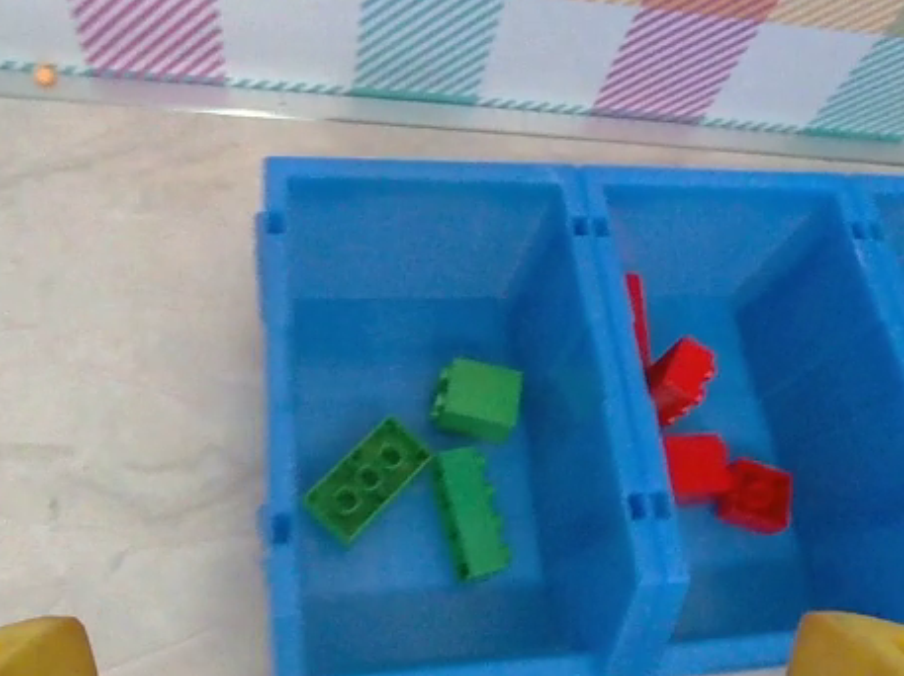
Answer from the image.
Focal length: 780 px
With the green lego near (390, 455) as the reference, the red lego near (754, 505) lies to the right in the picture.
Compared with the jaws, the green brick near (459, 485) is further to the right in the image.
